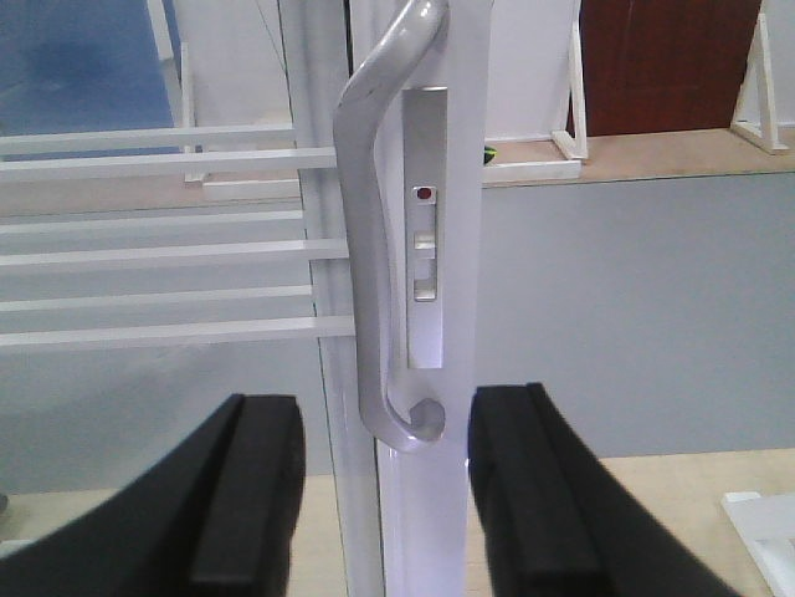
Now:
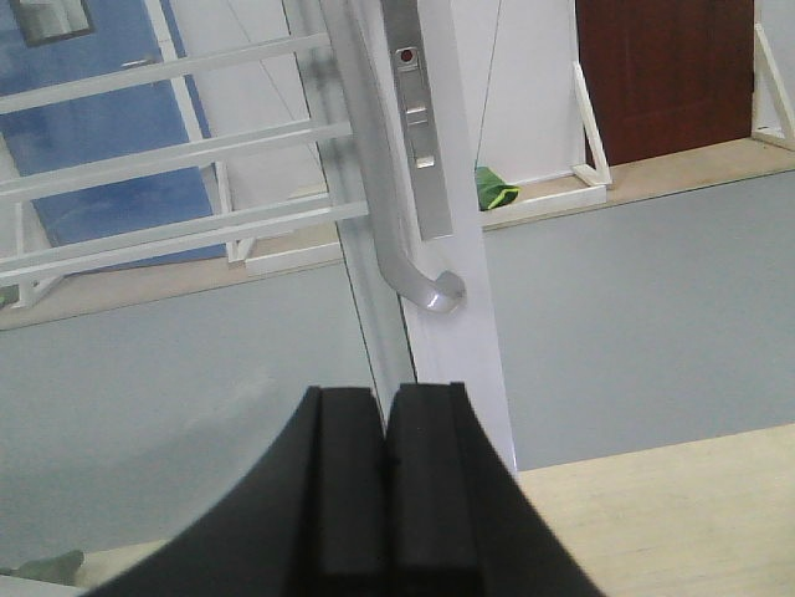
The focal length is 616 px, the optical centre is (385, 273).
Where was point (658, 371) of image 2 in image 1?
[601, 377]
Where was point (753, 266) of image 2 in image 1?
[707, 276]
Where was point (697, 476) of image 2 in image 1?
hidden
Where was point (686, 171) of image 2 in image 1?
[661, 155]
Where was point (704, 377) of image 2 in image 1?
[643, 391]
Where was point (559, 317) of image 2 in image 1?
[515, 302]
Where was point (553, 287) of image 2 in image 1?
[513, 267]
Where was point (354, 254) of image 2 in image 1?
[332, 368]
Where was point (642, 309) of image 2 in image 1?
[596, 306]
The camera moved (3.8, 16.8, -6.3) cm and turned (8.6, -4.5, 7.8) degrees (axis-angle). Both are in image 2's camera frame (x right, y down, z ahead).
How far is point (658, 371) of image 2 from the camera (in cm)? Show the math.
In image 1: (601, 377)
Lens distortion: small
With the camera's turn undone = (601, 377) rotated by (-8.6, 4.5, -7.8) degrees = (685, 444)
Disparity in y = 444 - 371 = 73 px
Pixels from centre = 444 - 273 = 171 px
Depth = (focal length * move down - pixels from centre * move ahead) / disparity = (616 * 16.8 - 171 * (-6.3)) / 73 = (10348.8 - (-1077.3)) / 73 = 11426.1 / 73 = 156.5 cm
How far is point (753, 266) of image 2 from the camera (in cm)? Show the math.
In image 1: (707, 276)
Lens distortion: small
With the camera's turn undone = (707, 276) rotated by (-8.6, 4.5, -7.8) degrees = (777, 321)
Disparity in y = 321 - 266 = 55 px
Pixels from centre = 321 - 273 = 48 px
Depth = (focal length * move down - pixels from centre * move ahead) / disparity = (616 * 16.8 - 48 * (-6.3)) / 55 = (10348.8 - (-302.4)) / 55 = 10651.2 / 55 = 193.7 cm
